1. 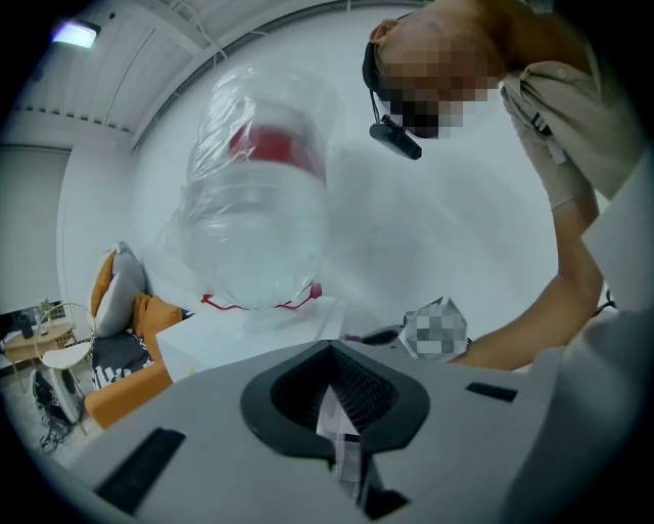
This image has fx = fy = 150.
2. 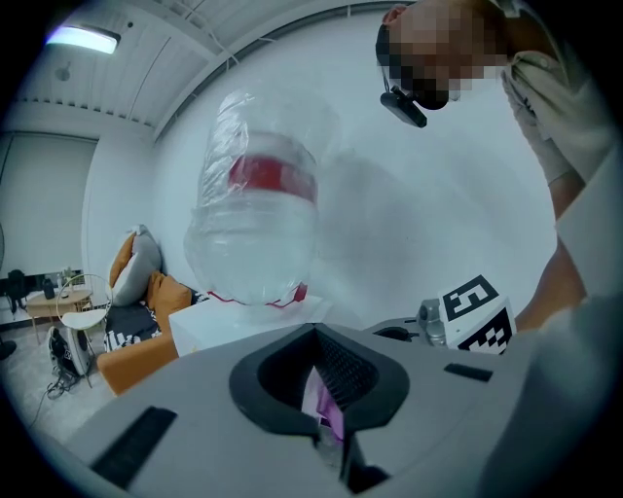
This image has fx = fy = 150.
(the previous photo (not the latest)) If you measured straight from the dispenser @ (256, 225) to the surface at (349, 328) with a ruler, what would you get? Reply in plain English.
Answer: It's about 42.1 cm.
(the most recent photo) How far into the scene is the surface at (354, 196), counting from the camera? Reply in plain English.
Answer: Its depth is about 44.9 cm.
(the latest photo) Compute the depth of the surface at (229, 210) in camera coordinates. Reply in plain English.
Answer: Its depth is about 20.5 cm.
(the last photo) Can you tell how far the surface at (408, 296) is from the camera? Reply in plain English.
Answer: I'd estimate 39.6 cm.
